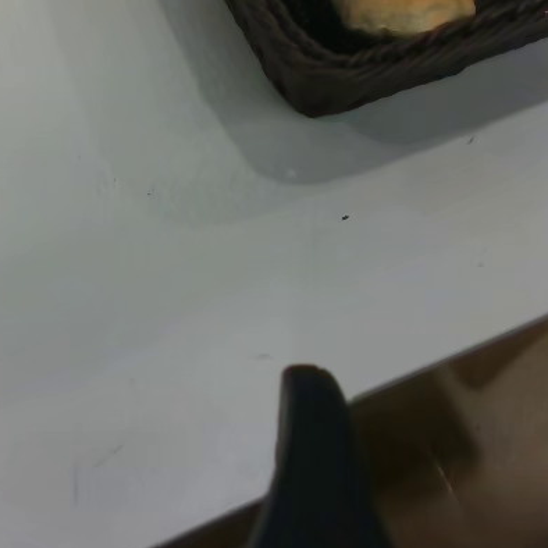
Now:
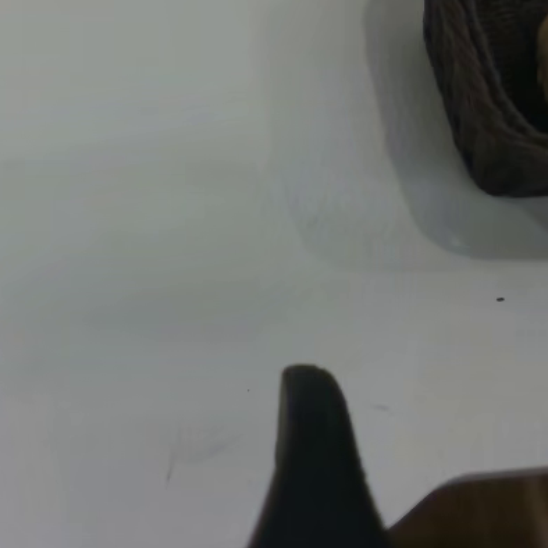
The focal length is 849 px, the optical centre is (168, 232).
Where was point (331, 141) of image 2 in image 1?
[148, 103]
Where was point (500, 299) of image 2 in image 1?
[345, 218]
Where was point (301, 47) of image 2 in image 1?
[93, 14]
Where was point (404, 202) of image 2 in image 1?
[233, 147]
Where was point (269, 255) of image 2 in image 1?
[116, 237]
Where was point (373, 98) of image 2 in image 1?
[177, 49]
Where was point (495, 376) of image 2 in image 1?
[358, 293]
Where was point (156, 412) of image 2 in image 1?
[45, 430]
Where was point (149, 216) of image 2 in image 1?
out of view
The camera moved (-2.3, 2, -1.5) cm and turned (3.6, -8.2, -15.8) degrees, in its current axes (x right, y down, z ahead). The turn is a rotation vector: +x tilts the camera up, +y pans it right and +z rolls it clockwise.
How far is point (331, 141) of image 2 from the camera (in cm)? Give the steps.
In image 1: (148, 103)
Lens distortion: small
With the camera's turn undone = (148, 103) rotated by (-3.6, 8.2, 15.8) degrees = (297, 172)
Disparity in x = 297 - 331 = -34 px
Pixels from centre = 297 - 168 = 129 px
Depth = (focal length * move right - pixels from centre * move ahead) / disparity = (849 * (-2.3) - 129 * (-1.5)) / (-34) = (-1952.7 - (-193.5)) / (-34) = -1759.2 / (-34) = 51.7 cm
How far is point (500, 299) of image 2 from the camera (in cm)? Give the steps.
In image 1: (345, 218)
Lens distortion: small
With the camera's turn undone = (345, 218) rotated by (-3.6, 8.2, 15.8) degrees = (465, 339)
Disparity in y = 339 - 299 = 40 px
Pixels from centre = 339 - 232 = 107 px
Depth = (focal length * move down - pixels from centre * move ahead) / disparity = (849 * 2 - 107 * (-1.5)) / 40 = (1698 - (-160.5)) / 40 = 1858.5 / 40 = 46.5 cm
